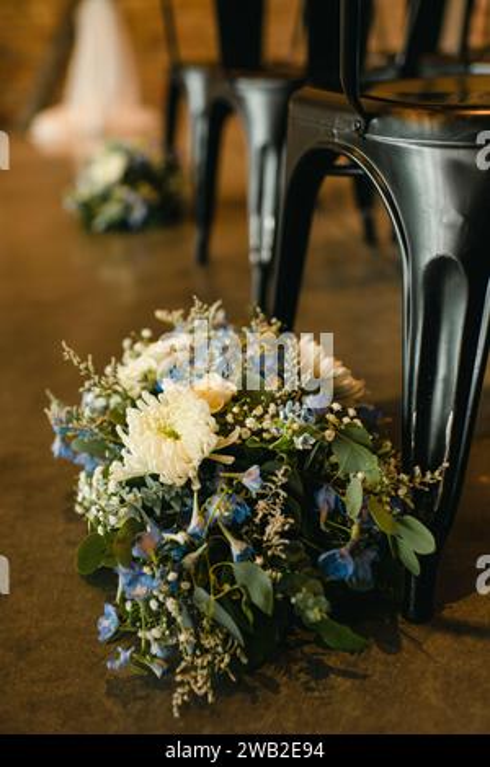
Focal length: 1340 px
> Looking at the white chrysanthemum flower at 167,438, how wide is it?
roughly 0.4ft
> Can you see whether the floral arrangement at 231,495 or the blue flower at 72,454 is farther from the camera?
the blue flower
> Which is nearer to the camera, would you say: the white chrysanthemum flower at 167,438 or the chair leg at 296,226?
the white chrysanthemum flower
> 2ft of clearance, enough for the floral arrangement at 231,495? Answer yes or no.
yes
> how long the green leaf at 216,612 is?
roughly 0.2ft
